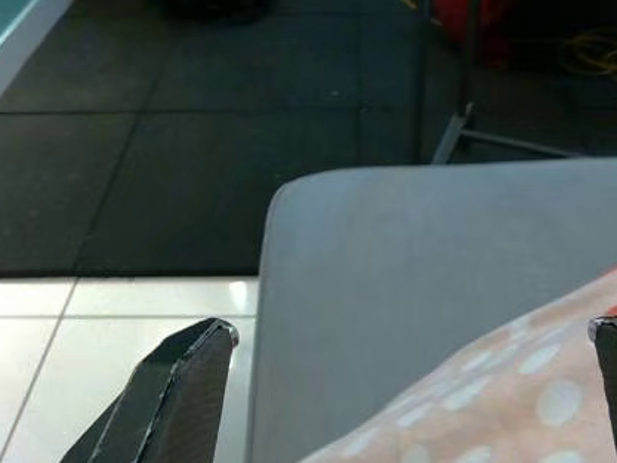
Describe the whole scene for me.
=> A robot gripper's dark fingers reach in from the bottom and right edges, over a grey surface with a rounded corner and a piece of light-coloured cloth on it. Beyond the surface, the floor is partly glossy white tile and partly dark matting. A dark metal stand and something red are in the shadowy background.
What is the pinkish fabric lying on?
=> The pinkish fabric is lying on a flat grey surface with a rounded corner.
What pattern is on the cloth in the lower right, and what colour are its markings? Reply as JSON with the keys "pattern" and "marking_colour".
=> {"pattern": "polka dots", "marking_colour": "white"}
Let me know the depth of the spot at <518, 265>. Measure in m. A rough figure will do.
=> Relative to the camera, the spot at <518, 265> sits at a depth of 0.50 m.
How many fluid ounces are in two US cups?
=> Two US cups hold 16 US fluid ounces.
